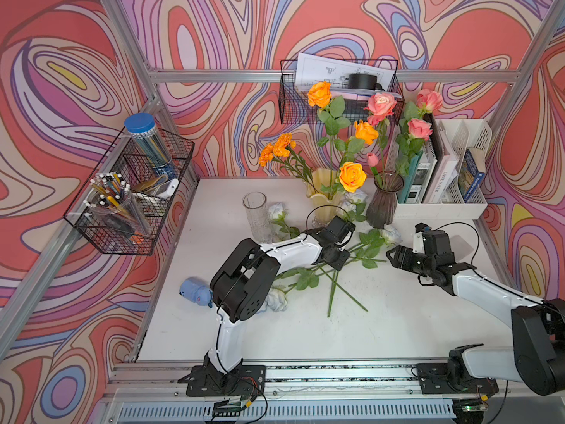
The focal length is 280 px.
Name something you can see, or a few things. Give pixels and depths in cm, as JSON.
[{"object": "pink tulip flower", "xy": [373, 160], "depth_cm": 85.2}, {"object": "large white rose flower", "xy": [369, 242], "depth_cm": 100.3}, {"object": "large pink rose flower", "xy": [380, 106], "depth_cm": 75.9}, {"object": "white pink book", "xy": [447, 161], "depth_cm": 88.4}, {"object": "white paper sheets", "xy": [309, 69], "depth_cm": 86.7}, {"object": "blue paperback book", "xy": [470, 178], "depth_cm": 102.6}]
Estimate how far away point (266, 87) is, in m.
0.971
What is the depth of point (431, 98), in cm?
83.0
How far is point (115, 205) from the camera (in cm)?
61.1
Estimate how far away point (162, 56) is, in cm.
88.0
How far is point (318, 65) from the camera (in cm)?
85.9
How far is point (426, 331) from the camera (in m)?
0.839
